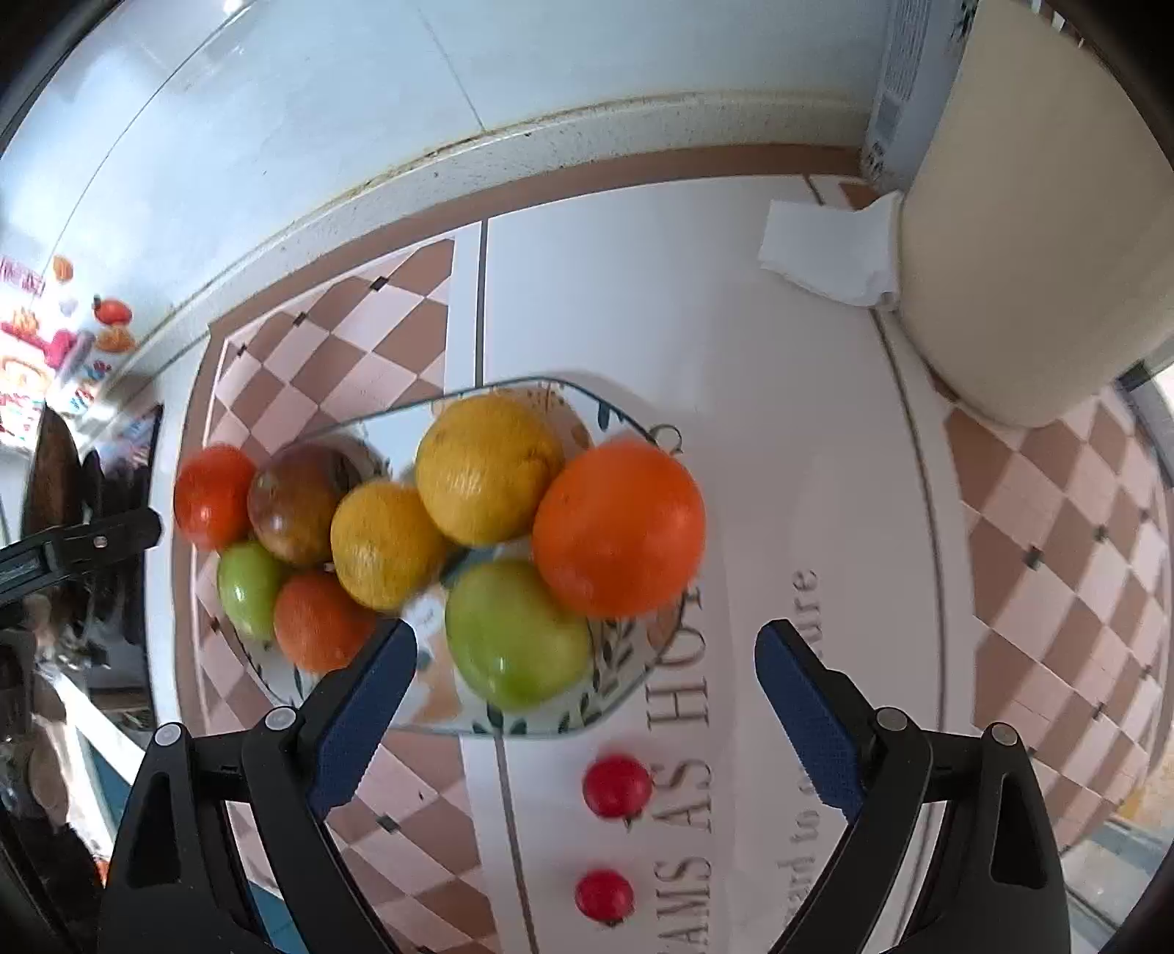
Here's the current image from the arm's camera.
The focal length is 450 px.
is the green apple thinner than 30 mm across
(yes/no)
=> No.
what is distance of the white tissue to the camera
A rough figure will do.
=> 200 mm.
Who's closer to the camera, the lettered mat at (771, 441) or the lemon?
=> The lemon.
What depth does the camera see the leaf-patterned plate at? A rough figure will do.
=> 172 mm.
